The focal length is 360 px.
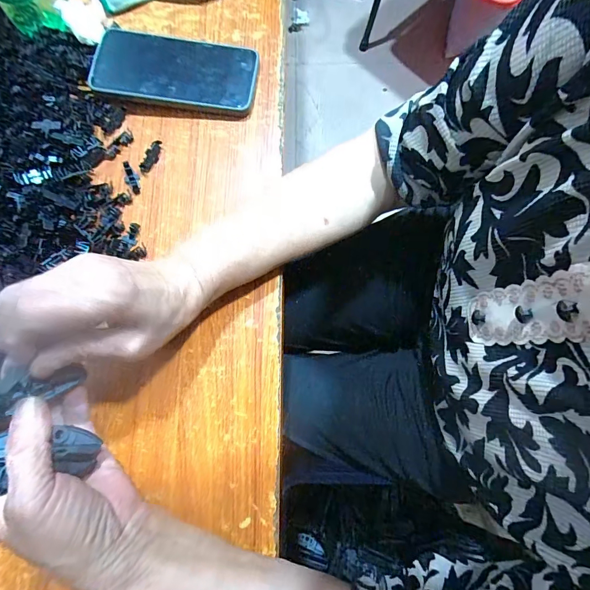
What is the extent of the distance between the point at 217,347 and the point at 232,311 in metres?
0.03

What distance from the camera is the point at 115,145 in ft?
1.20

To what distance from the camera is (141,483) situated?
0.29m

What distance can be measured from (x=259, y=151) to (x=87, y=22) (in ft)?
0.75

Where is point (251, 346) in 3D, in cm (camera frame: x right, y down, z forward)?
(-3.8, 4.6, 31.6)

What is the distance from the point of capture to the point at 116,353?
0.24 meters

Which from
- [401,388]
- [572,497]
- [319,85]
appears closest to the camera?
[572,497]

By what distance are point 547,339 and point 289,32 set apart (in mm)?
1339

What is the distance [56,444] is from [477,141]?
35.8 centimetres

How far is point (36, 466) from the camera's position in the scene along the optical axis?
0.22 m

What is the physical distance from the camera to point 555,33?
0.610ft

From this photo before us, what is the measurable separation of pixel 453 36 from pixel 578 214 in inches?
49.56

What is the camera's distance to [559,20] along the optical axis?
0.600 feet

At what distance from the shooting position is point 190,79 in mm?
366

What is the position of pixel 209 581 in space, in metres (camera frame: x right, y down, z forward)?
(-0.055, 0.185, 0.231)

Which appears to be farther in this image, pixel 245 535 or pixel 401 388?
pixel 401 388

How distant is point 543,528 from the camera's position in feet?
0.74

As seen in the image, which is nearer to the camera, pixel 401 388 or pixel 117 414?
pixel 117 414

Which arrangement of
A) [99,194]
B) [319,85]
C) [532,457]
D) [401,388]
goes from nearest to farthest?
[532,457] < [99,194] < [401,388] < [319,85]

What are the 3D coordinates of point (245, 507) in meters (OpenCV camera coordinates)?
(-0.040, 0.170, 0.286)

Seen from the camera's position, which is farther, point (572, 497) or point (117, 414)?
point (117, 414)

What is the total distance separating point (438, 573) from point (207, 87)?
46.9 centimetres

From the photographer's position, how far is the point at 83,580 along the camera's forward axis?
21.3cm
